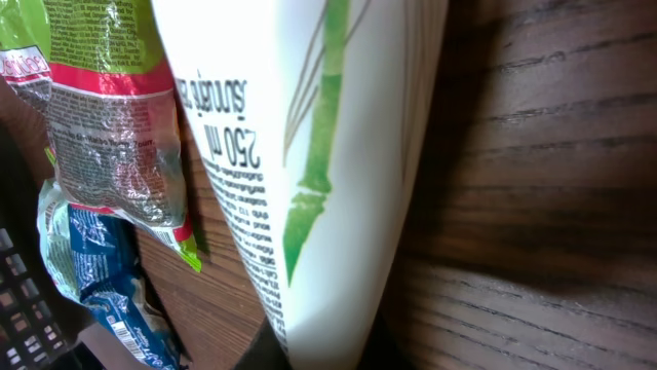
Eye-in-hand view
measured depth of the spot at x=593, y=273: 2.9 inches
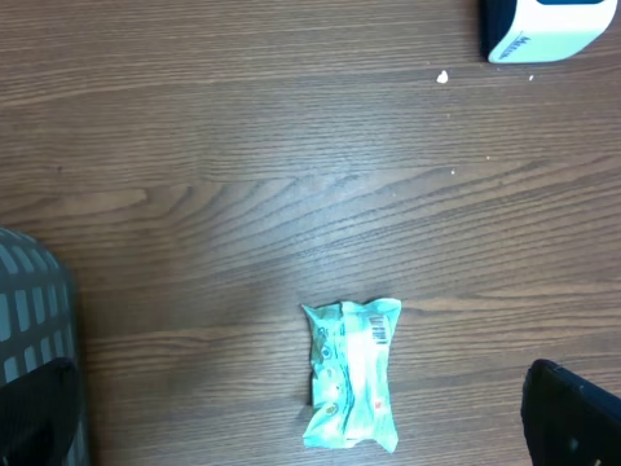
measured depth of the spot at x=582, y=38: 14.5 inches
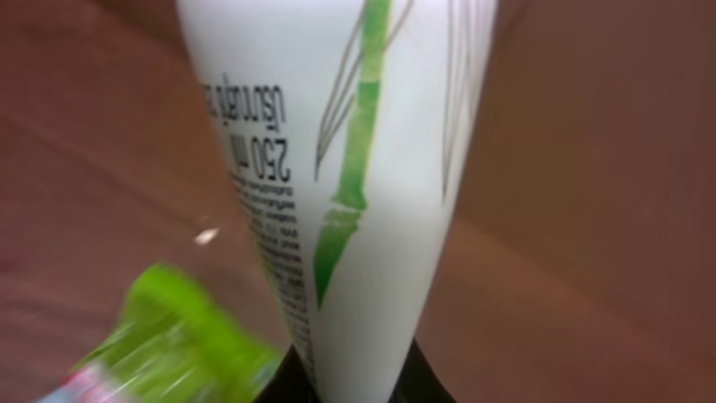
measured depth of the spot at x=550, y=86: 11.3 inches
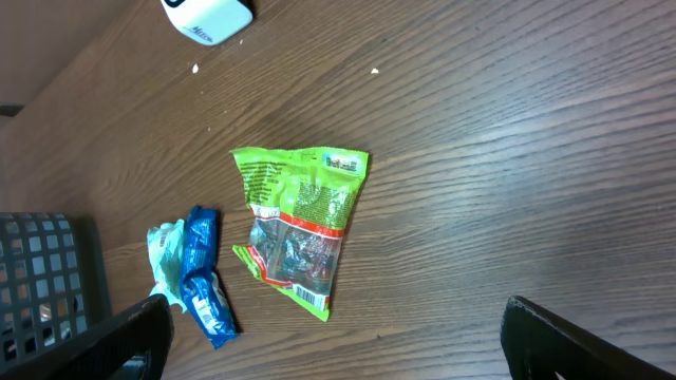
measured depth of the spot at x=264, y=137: 16.5 inches
